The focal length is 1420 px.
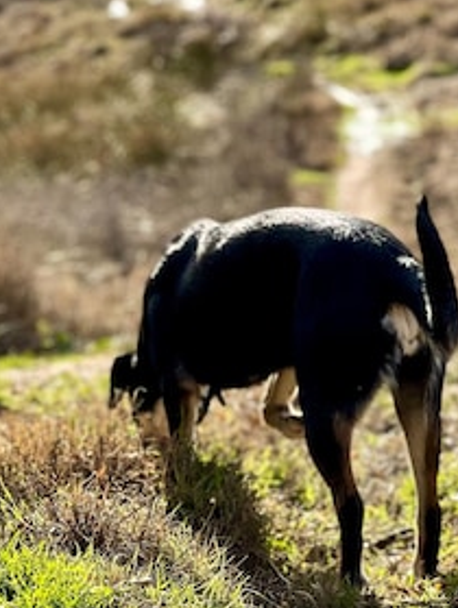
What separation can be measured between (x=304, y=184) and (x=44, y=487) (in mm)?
15153

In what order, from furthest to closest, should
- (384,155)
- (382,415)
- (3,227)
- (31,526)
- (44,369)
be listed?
(384,155) > (3,227) > (44,369) > (382,415) > (31,526)

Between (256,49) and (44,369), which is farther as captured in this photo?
(256,49)

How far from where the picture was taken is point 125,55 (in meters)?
32.9

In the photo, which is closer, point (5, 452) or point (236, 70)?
point (5, 452)

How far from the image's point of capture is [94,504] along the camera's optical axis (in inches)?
254

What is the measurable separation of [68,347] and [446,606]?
870 cm

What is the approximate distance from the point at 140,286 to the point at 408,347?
10.6m

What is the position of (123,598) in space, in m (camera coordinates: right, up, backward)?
(-0.41, -1.16, -5.63)

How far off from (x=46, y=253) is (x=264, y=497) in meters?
11.1

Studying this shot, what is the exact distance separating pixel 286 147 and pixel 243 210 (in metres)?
2.85

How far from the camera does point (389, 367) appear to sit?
6.48 m

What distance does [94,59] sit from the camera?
110 ft

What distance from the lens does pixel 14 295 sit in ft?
50.3

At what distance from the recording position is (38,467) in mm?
6954

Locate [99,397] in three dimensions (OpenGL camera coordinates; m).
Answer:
(-0.93, -0.68, -10.31)

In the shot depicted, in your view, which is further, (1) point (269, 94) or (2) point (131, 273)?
(1) point (269, 94)

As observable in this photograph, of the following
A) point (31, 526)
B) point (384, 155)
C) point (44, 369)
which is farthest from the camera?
point (384, 155)

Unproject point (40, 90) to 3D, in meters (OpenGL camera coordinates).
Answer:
(-3.90, 4.42, -29.52)

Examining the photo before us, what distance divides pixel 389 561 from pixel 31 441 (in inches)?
75.9

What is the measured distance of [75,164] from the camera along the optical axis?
24.4m

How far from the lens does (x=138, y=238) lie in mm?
19262

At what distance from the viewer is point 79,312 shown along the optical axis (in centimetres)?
1550
